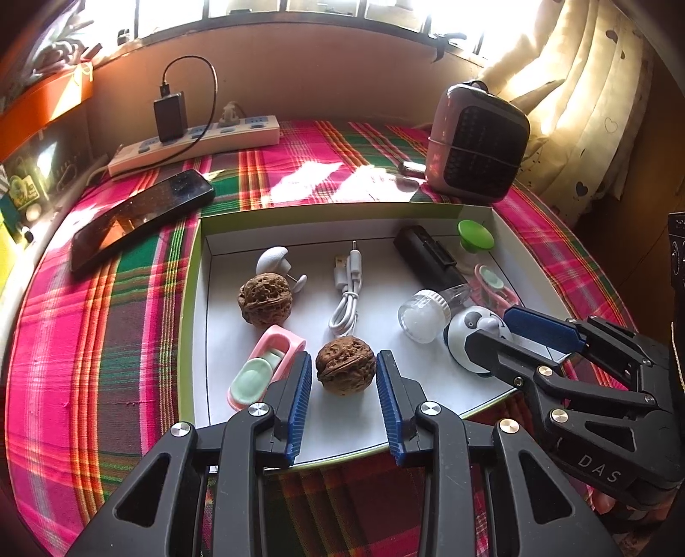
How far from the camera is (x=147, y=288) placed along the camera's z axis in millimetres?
151

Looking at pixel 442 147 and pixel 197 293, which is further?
pixel 442 147

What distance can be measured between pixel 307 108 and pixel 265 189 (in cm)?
29.7

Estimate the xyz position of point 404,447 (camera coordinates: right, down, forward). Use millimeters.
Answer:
(18, 45, 66)

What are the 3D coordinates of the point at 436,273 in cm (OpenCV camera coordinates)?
(6.2, -1.2, 16.7)

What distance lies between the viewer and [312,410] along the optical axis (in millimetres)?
122

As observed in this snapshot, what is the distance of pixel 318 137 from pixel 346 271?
0.279m

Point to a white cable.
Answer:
[347,291]

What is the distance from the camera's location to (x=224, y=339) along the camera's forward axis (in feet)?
0.451

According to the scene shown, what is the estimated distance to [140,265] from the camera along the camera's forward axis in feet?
0.530

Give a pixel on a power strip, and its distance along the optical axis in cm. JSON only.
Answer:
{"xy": [230, 139], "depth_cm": 27.8}

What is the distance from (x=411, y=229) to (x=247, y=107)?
40.6 cm

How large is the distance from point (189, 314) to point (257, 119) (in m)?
0.332

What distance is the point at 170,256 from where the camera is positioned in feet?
0.559

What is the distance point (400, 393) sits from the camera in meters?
0.086

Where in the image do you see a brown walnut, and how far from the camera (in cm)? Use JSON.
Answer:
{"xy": [346, 369], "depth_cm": 11.5}

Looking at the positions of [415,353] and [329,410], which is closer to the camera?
[329,410]

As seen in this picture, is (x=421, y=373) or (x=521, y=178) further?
(x=521, y=178)

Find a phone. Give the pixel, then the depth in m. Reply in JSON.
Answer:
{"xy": [141, 214], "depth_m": 0.181}

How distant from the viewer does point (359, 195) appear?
246 millimetres

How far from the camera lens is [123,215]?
0.588ft
